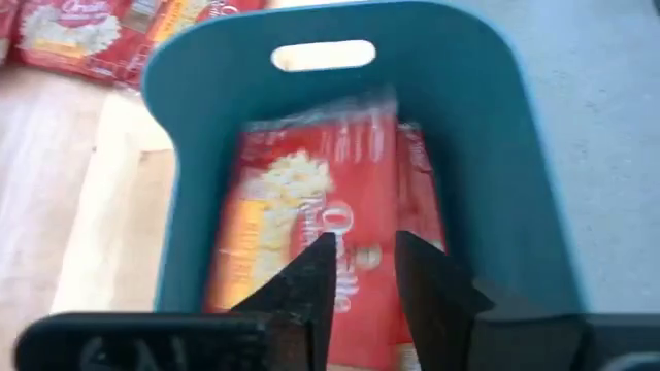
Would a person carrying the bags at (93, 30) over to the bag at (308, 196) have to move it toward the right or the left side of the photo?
right
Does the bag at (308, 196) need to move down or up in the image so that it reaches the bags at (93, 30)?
up
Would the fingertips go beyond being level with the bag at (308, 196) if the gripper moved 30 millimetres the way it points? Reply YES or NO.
NO
